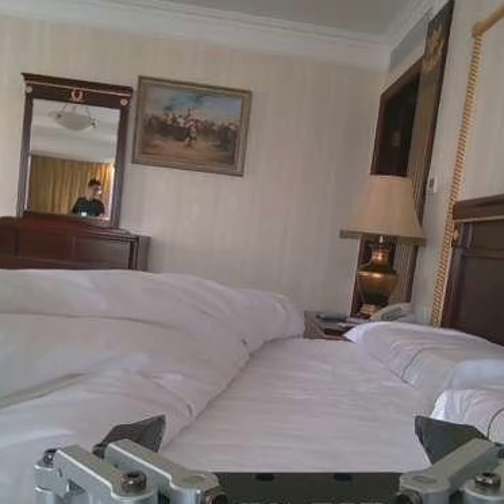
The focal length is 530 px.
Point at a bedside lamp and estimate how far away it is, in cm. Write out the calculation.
Position in the image: (384, 220)
Edge pixels: (370, 178), (394, 290)
Size in the image = √((394 - 370)² + (290 - 178)²) = 115 px
Actual size ≈ 57.3 cm
Depth = focal length · actual size / size in the image = 530 · 57.3 / 115 = 264.1 cm
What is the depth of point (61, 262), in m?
3.322
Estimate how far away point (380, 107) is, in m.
3.753
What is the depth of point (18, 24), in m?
3.567
